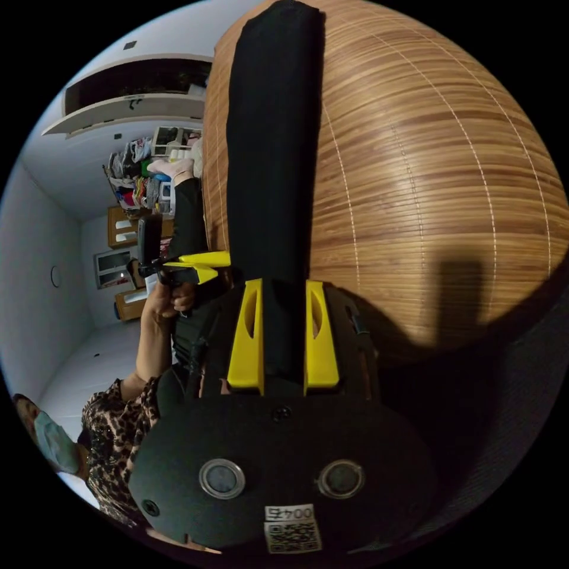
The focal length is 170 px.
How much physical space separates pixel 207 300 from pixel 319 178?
350 mm

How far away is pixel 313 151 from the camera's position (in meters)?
0.149

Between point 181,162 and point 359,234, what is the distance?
0.919 meters

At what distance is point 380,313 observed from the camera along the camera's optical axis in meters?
0.148

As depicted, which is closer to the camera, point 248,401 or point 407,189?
point 248,401

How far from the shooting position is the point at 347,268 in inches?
6.52

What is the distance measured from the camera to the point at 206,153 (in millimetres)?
375

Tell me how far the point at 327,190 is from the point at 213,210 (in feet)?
1.130

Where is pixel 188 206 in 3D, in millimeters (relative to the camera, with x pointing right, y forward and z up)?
(-363, 514, 309)

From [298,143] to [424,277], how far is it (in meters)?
0.177

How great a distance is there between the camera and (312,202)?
0.572ft

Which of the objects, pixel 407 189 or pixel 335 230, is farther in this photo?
pixel 335 230

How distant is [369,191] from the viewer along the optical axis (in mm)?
126

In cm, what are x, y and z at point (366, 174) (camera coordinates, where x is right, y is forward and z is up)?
(7.4, 12.2, 10.6)

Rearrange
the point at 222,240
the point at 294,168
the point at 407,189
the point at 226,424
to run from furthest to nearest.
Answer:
the point at 222,240
the point at 294,168
the point at 407,189
the point at 226,424

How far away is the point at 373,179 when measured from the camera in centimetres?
11.9

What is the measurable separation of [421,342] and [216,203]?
1.567 ft

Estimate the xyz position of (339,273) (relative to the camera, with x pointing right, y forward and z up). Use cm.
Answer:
(5.8, 17.3, 1.7)

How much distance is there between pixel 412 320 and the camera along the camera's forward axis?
0.408ft

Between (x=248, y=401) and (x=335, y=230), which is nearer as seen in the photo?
(x=248, y=401)

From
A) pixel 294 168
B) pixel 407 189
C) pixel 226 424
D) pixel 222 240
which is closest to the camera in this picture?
pixel 226 424

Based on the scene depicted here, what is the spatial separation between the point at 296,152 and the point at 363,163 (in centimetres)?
6.9

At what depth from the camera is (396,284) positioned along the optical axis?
5.12 inches
